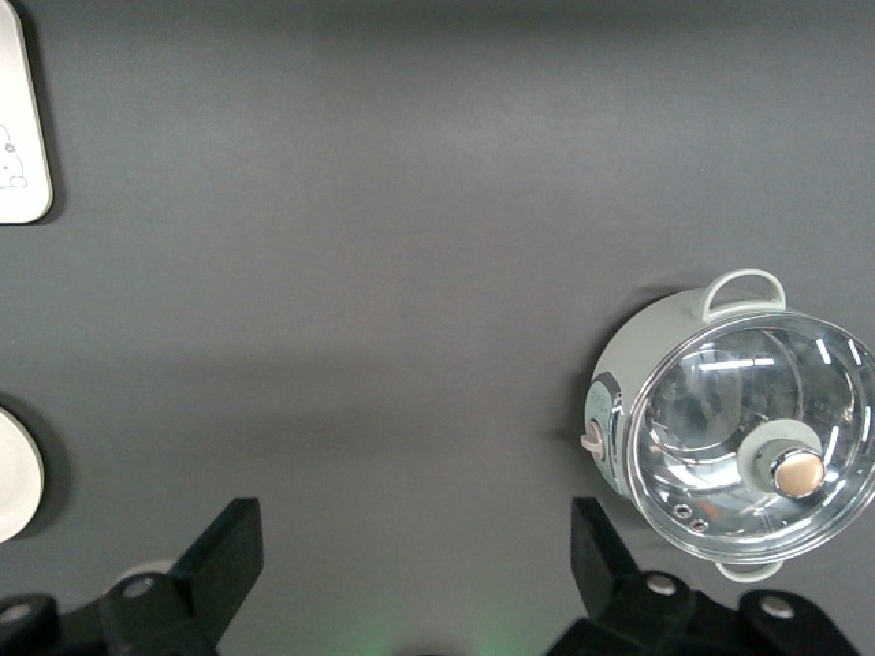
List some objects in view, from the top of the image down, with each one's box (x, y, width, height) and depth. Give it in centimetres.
- white electric cooking pot: [581, 269, 294, 313]; 47.5 cm
- white round lid: [0, 409, 44, 134]; 60.6 cm

